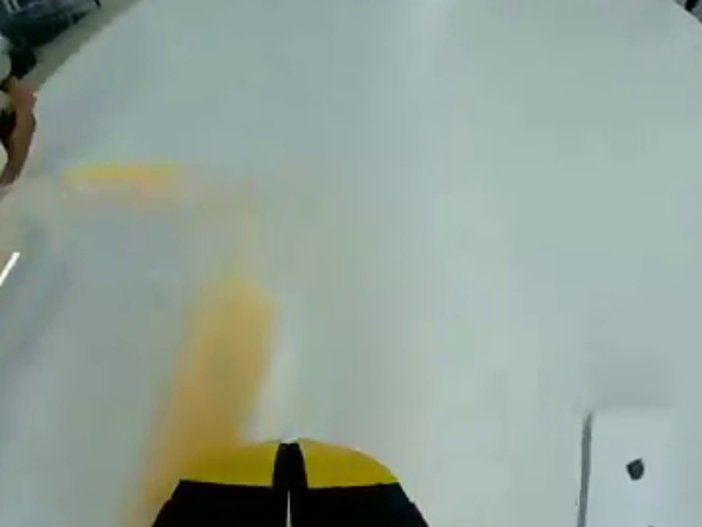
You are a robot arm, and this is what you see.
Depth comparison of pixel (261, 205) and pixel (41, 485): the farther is pixel (261, 205).
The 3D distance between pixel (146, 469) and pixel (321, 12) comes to 48.7 cm.
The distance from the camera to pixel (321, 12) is 42.8 cm.
